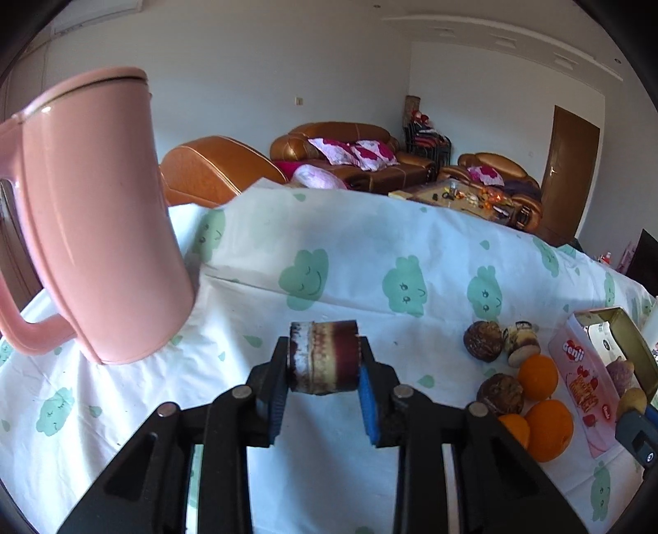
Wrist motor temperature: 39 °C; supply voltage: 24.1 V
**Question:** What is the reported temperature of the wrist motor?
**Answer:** 39 °C

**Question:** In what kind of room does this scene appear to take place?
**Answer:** A living room

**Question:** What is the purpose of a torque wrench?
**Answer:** A torque wrench is used to tighten fasteners to a specified torque.

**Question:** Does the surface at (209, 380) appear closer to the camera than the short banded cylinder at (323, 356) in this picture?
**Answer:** No.

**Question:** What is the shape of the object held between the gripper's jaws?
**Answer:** A short cylinder

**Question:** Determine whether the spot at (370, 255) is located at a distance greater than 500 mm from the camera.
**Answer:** No.

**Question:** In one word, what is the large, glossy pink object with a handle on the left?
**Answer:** Pitcher

